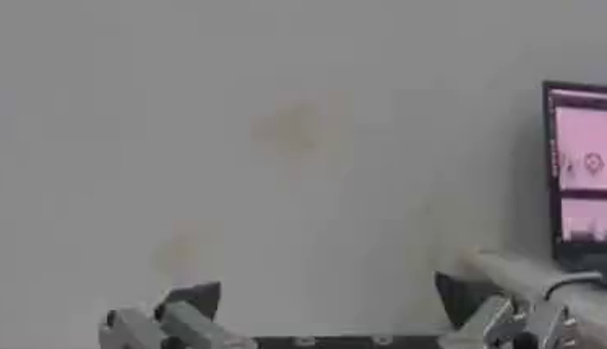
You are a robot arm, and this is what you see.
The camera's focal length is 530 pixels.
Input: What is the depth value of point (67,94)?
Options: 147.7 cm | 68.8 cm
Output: 68.8 cm
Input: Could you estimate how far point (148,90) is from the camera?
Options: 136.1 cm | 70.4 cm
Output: 70.4 cm
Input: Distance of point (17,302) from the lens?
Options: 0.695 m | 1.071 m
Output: 0.695 m
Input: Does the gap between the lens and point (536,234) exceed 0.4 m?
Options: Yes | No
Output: Yes
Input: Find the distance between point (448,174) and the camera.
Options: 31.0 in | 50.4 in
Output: 31.0 in
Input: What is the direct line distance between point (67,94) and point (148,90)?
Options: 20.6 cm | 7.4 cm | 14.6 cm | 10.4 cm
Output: 10.4 cm
